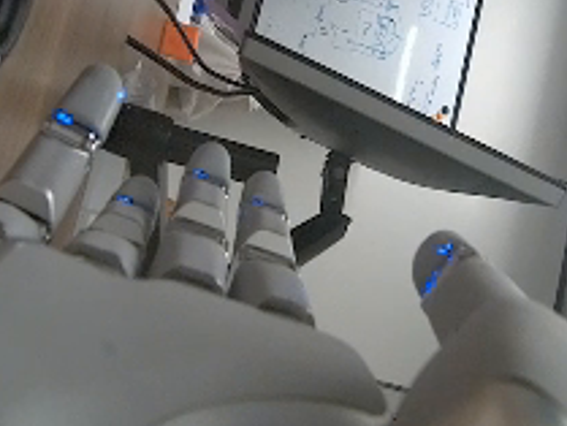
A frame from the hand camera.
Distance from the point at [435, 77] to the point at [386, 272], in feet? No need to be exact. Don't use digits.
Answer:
two feet
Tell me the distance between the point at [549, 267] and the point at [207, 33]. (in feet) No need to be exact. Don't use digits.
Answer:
five feet
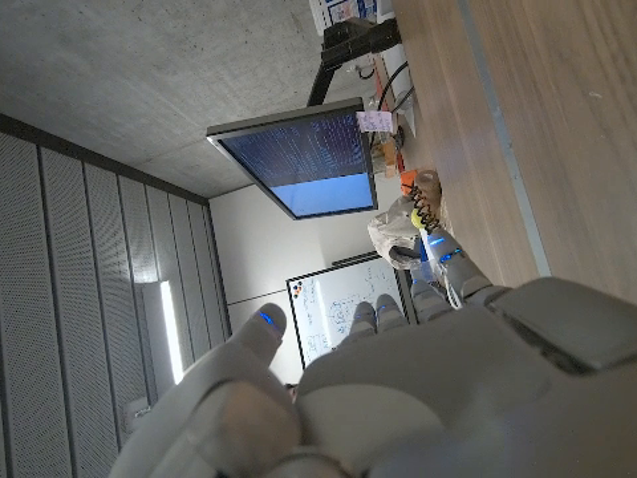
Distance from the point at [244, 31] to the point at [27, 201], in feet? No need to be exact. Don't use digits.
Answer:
four feet
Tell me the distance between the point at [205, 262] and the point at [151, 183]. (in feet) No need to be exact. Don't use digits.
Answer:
two feet
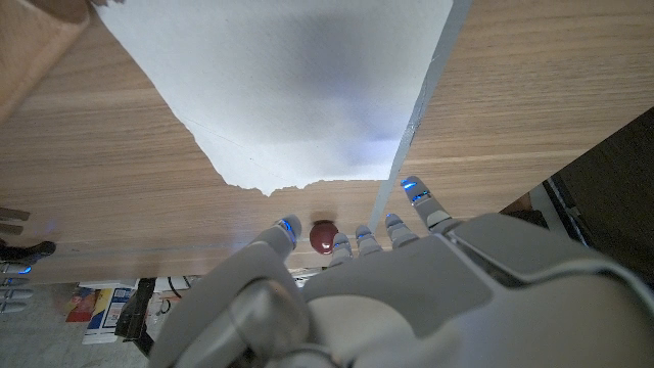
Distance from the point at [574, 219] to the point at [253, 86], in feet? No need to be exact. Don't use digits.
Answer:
seven feet
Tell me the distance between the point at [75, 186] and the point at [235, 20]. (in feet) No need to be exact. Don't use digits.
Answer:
one foot
